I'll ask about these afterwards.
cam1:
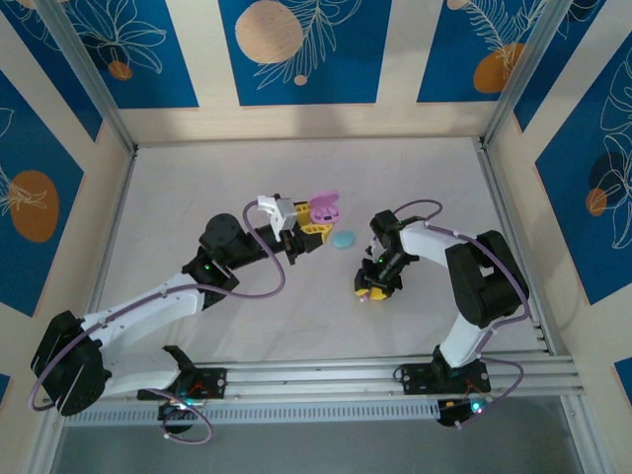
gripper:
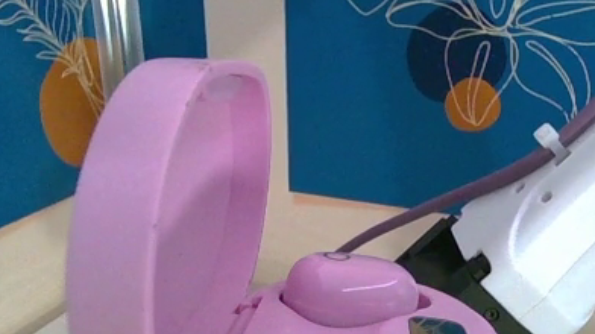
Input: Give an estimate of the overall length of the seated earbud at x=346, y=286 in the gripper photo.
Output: 0.8 inches.
